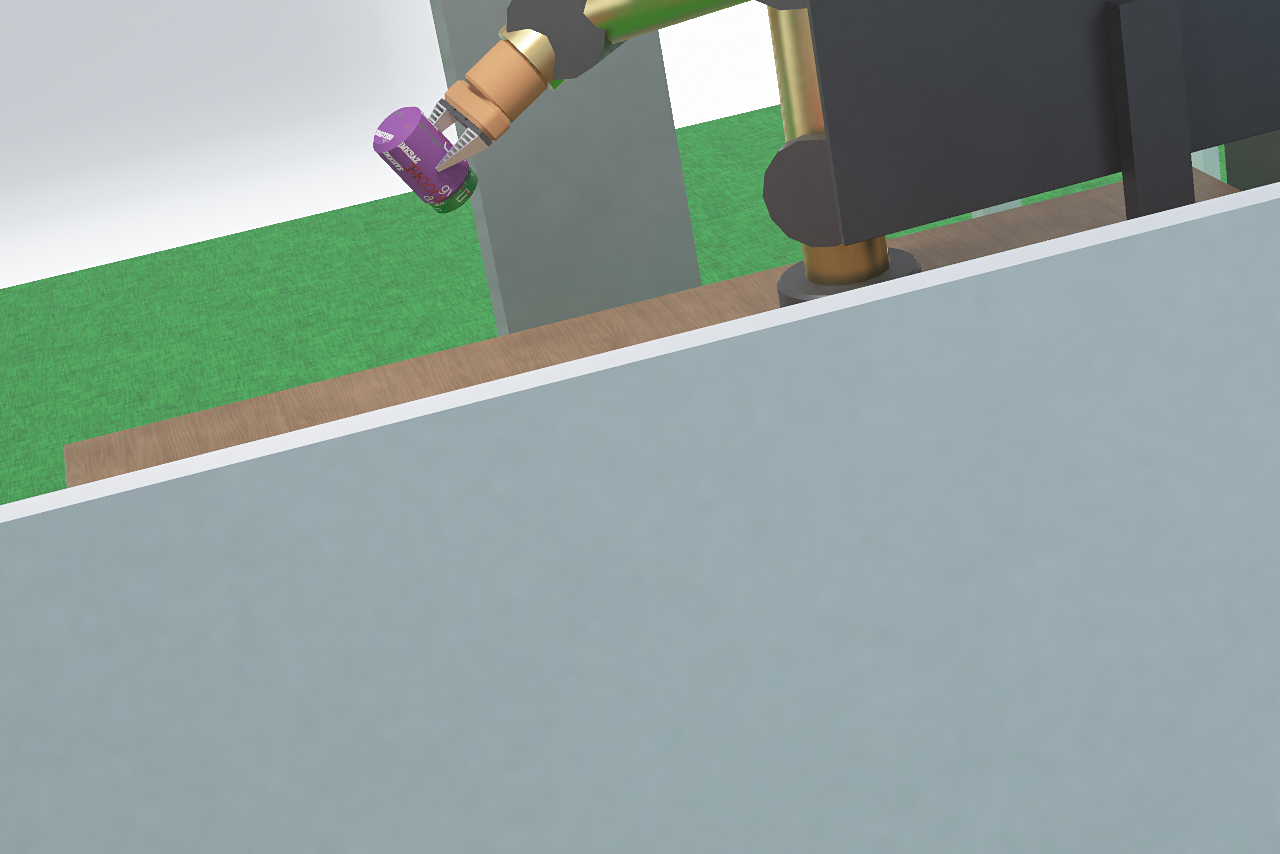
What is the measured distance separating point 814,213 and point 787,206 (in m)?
0.03

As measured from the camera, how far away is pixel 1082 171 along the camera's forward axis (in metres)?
2.09

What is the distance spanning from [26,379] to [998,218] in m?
3.35

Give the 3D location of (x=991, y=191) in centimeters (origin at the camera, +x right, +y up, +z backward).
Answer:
(30.4, 20.4, -206.8)

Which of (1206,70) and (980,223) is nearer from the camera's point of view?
(1206,70)

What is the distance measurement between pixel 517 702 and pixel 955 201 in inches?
43.05

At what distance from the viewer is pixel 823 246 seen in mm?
2196

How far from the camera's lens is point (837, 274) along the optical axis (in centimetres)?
222.2

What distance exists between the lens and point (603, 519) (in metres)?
1.05

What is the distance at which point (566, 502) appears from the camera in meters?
1.04

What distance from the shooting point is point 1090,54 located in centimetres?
205.5

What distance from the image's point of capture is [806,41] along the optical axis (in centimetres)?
213.6

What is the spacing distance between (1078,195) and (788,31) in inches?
18.28

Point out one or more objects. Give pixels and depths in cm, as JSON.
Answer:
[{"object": "jar", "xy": [420, 158], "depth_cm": 233.2}]

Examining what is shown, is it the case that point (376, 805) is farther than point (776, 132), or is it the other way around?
point (776, 132)

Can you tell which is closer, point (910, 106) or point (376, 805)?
point (376, 805)

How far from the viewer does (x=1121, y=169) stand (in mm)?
2100

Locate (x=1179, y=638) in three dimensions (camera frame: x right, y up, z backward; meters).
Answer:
(0.259, -0.101, -1.145)
